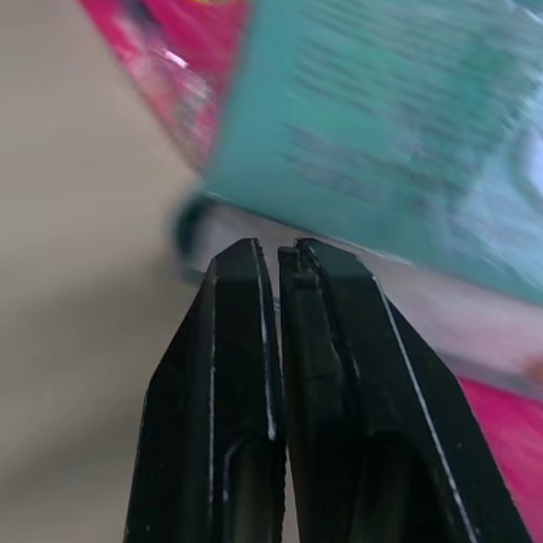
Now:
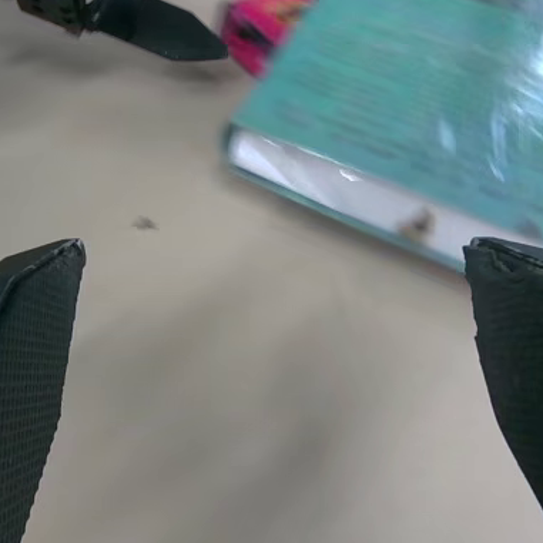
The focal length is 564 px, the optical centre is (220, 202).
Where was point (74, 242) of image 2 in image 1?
on the gripper
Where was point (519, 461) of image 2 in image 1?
on the gripper
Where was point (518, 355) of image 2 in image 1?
on the gripper
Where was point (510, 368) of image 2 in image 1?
on the gripper
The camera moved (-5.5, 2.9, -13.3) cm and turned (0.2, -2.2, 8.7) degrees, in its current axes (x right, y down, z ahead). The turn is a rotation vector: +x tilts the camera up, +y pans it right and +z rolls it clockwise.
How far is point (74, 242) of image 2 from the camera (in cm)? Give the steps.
Match in image 1: it moves with the camera, so can't triangulate
Depth ≈ 9.9 cm
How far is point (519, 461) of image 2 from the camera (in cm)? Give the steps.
Match in image 1: it moves with the camera, so can't triangulate
Depth ≈ 8.0 cm
